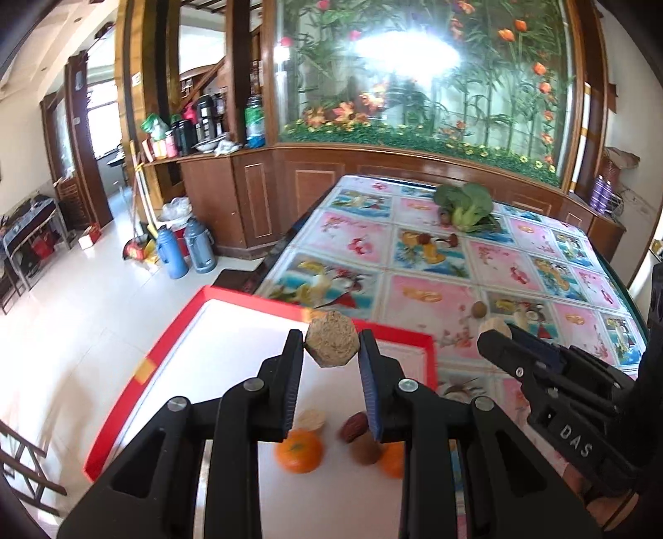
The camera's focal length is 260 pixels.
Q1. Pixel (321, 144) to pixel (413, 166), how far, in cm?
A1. Roughly 49.0 cm.

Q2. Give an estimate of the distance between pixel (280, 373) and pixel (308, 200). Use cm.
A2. Roughly 144.5 cm.

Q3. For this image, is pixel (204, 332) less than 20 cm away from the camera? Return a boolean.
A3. False

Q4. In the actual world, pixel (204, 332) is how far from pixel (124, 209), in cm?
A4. Roughly 374.5 cm.

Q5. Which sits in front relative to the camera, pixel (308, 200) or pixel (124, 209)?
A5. Pixel (308, 200).

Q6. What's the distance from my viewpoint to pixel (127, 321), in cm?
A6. Roughly 117.1 cm.

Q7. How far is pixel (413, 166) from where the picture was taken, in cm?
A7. Roughly 117.6 cm.

